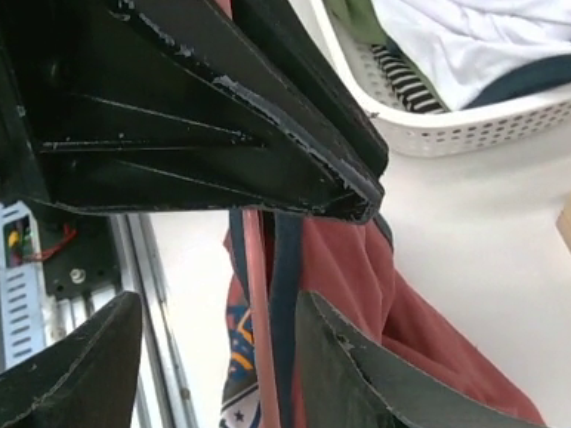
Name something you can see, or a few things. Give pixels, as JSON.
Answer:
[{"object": "hanger wire", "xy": [255, 311]}]

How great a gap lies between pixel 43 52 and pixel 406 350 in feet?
1.17

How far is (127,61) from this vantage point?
0.11 meters

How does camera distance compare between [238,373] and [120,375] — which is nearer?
[120,375]

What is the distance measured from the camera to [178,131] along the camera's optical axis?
0.12 meters

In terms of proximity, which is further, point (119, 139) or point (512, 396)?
point (512, 396)

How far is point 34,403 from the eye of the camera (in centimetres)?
7.6

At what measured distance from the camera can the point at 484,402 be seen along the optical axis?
0.39 metres

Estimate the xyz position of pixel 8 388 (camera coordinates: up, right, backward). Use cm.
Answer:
(-2.6, -4.1, -8.2)

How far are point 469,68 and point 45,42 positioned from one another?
40.9 centimetres

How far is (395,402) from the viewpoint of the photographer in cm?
8.4

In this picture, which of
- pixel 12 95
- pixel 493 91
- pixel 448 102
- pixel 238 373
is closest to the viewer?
pixel 12 95

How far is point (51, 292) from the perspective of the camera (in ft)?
1.65

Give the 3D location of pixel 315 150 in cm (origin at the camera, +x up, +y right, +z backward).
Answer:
(1.3, 0.6, -12.5)

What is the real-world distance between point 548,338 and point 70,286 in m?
0.39

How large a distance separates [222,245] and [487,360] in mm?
230

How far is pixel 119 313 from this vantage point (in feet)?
0.40

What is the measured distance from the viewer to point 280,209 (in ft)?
0.47
